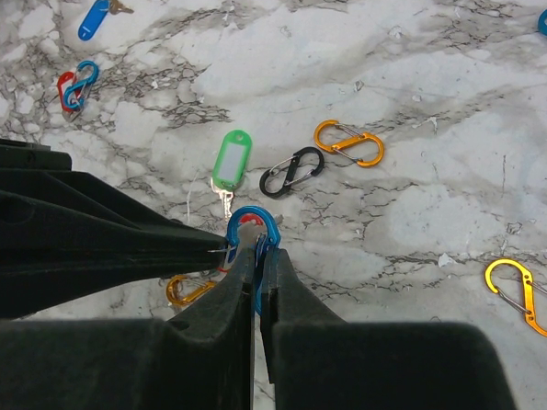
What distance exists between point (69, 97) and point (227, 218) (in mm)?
224

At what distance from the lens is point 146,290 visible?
29.7 centimetres

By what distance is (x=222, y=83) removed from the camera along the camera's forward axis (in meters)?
0.30

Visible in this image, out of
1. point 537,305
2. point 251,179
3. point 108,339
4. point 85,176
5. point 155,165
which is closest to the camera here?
point 108,339

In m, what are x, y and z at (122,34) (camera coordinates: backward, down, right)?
(-0.357, -0.167, -0.148)

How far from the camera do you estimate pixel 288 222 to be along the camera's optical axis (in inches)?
10.31

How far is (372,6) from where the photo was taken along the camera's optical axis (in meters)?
0.27

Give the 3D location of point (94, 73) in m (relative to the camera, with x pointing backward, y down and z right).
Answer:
(-0.359, -0.130, -0.177)

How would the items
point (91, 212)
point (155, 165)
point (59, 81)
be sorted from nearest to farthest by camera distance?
point (91, 212)
point (155, 165)
point (59, 81)

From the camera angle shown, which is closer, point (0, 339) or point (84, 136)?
point (0, 339)

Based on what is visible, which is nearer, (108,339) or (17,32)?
(108,339)

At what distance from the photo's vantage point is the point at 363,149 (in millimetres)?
250

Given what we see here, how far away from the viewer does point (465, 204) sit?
0.724ft

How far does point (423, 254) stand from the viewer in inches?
8.86

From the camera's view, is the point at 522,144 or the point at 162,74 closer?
the point at 522,144

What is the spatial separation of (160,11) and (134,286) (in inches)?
10.01

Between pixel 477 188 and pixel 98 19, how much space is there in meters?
0.39

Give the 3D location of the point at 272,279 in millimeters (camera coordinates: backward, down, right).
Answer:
(-105, 21, 0)

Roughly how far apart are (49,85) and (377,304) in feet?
1.28

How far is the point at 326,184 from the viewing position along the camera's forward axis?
25.6 centimetres

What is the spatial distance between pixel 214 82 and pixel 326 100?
0.10 meters

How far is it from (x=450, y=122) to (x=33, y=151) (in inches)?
9.09

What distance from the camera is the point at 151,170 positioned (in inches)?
12.44
